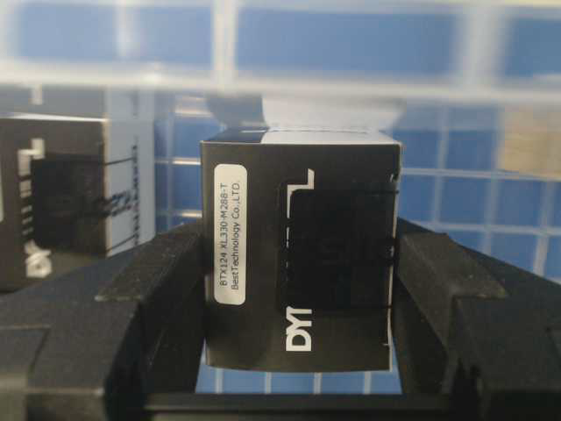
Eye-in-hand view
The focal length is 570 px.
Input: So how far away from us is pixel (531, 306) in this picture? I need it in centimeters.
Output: about 8.9 cm
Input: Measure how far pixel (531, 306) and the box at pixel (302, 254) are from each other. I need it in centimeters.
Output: about 5.5 cm
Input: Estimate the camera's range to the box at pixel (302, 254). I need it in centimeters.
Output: about 13.2 cm
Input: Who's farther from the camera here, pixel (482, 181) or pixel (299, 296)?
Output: pixel (482, 181)
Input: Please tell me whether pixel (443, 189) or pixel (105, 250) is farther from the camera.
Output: pixel (443, 189)
